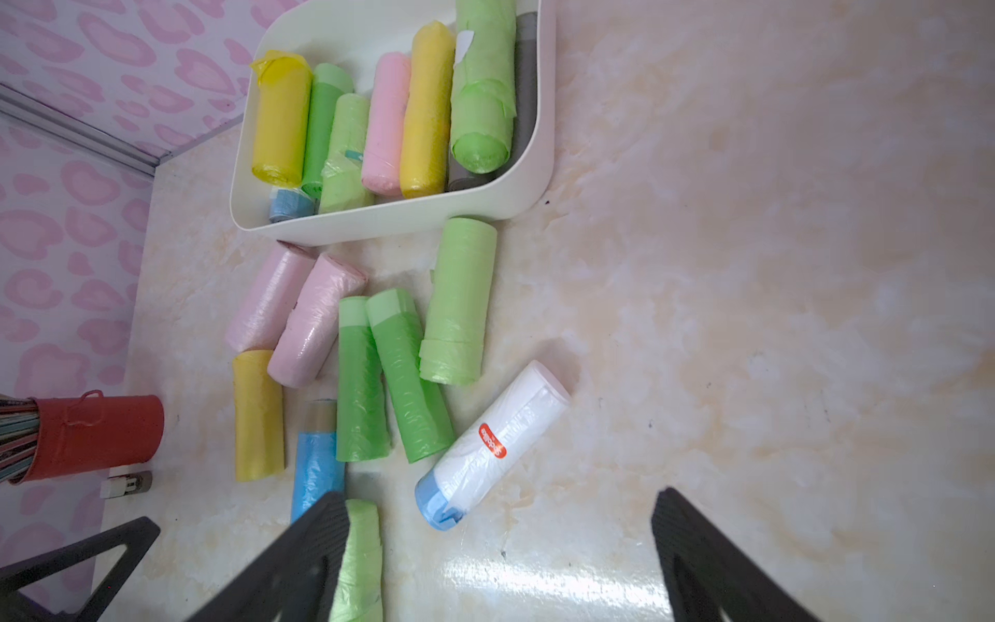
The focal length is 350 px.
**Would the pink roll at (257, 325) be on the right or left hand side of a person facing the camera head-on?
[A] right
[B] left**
A

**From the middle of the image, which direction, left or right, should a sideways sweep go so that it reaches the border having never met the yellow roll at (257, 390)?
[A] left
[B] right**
B

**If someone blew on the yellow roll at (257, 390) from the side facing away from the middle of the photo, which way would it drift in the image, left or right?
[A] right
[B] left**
A

